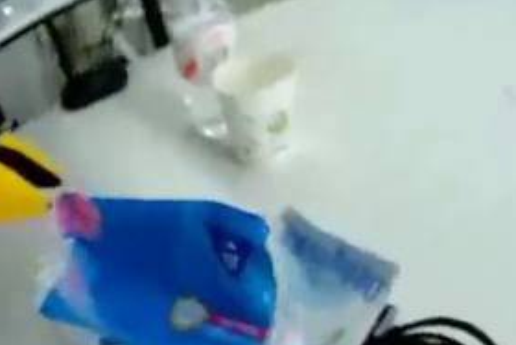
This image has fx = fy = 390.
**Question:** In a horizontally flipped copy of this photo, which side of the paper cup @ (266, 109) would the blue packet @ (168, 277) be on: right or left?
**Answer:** right

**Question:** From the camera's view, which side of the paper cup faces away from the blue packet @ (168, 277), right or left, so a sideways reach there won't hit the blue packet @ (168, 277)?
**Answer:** right

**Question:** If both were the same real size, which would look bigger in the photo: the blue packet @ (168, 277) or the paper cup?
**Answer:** the blue packet

